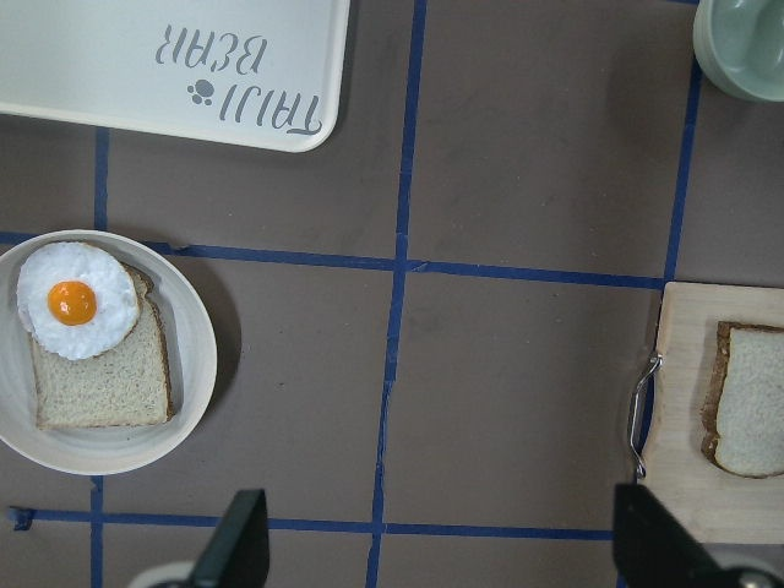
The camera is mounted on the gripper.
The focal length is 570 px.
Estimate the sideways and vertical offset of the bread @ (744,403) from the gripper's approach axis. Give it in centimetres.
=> Go 29.4 centimetres to the right and 6.9 centimetres down.
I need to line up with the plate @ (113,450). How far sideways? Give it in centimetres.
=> Just about 24.9 centimetres to the left.
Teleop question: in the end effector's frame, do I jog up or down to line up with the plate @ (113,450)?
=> For pointing at the plate @ (113,450), the required vertical shift in the gripper frame is down.
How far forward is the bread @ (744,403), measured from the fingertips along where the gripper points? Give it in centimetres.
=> 33.0 centimetres in the pointing direction.
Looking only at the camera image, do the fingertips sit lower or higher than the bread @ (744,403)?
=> In the camera image, the fingertips appear lower than the bread @ (744,403).
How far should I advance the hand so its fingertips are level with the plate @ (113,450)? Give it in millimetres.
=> The plate @ (113,450) is 308 millimetres ahead.
